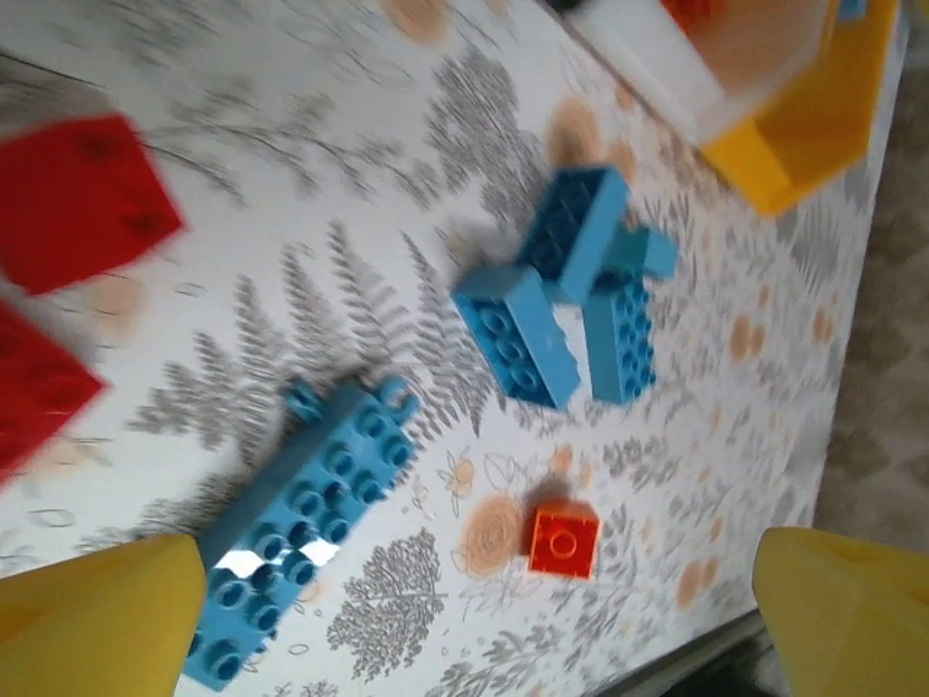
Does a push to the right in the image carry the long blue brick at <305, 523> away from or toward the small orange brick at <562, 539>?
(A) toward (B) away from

(A)

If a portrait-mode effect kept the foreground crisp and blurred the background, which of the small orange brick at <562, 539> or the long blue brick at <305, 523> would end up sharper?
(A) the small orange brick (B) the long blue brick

(B)

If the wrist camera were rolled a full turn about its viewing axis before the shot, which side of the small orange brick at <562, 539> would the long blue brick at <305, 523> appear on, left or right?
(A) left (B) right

(A)

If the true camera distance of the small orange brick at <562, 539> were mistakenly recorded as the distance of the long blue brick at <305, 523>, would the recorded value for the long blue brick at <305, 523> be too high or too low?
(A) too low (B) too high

(B)

